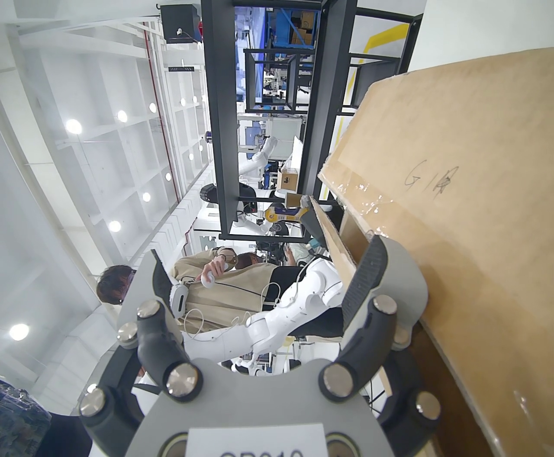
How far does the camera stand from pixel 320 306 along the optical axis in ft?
1.586

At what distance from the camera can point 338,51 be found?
1.617ft

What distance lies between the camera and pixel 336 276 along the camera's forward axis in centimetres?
43.2

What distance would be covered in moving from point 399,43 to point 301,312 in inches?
76.68

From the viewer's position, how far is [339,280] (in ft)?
1.425

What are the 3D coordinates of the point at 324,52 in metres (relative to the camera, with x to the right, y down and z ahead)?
(0.205, -0.641, 0.691)

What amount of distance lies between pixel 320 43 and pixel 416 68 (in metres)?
0.526

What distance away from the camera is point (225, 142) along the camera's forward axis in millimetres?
676

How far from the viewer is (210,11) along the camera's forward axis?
47.2 cm

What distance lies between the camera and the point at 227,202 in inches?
30.67

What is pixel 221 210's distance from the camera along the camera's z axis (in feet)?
2.469

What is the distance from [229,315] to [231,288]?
4.16 inches

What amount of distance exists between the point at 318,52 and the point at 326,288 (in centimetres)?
84.5

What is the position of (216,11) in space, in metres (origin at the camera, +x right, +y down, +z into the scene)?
(-0.130, -0.587, 0.505)

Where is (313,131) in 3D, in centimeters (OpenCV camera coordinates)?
(18.5, -40.7, 81.9)

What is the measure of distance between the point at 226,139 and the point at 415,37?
2.562 ft

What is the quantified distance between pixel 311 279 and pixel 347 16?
62.5 centimetres

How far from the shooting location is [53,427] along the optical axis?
339mm
